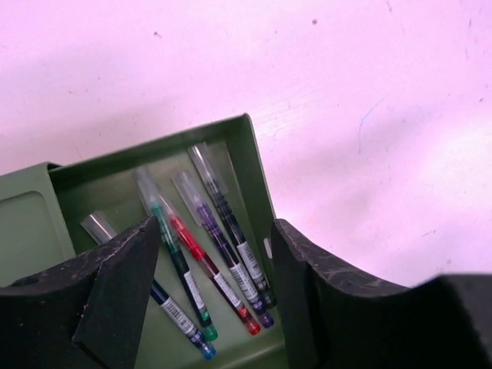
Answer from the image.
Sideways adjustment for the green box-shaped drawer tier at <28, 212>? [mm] 97 millimetres to the left.
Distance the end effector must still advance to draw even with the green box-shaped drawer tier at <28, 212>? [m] Approx. 0.013 metres.
